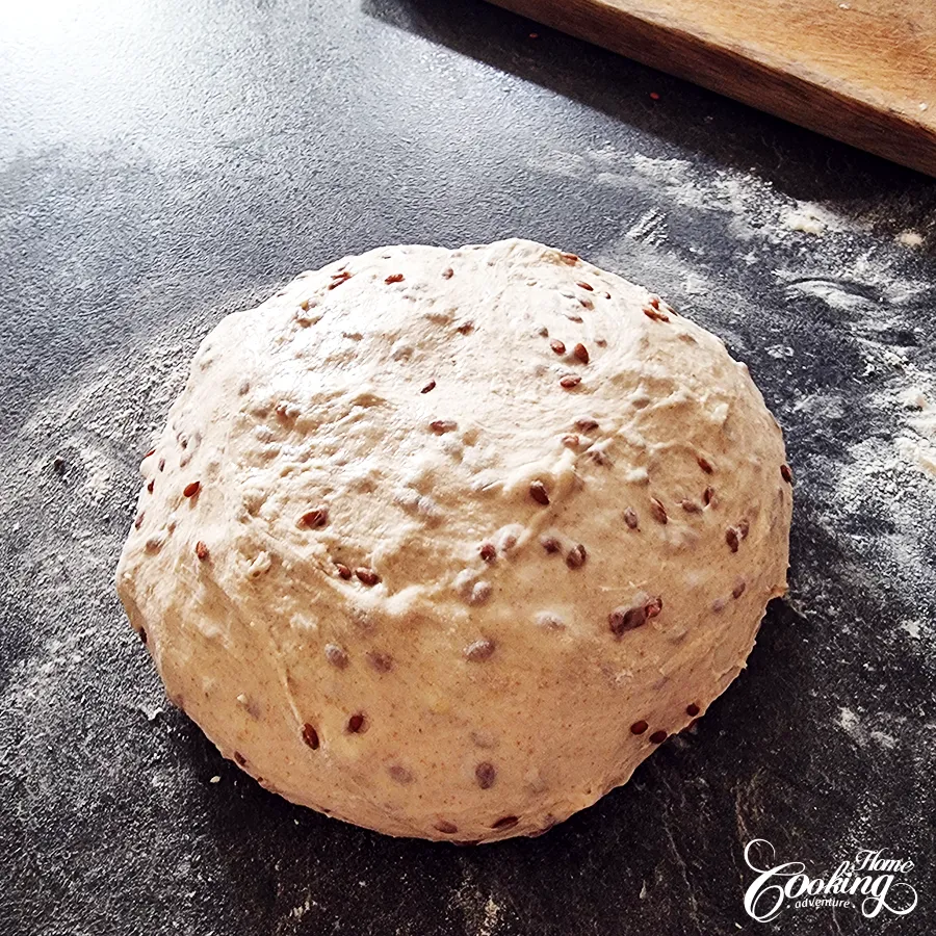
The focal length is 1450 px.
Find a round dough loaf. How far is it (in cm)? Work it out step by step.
Position in the image: (455, 537)
Opposite edges: (132, 615), (782, 459)
Apparent size = √((782 - 132)² + (615 - 459)²) = 668 px
True size ≈ 15.5 cm
Distance from the camera = focal length · true size / apparent size = 1450 · 15.5 / 668 = 33.6 cm
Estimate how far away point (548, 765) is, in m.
0.327
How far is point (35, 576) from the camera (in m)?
0.403
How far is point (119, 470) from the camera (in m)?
0.422
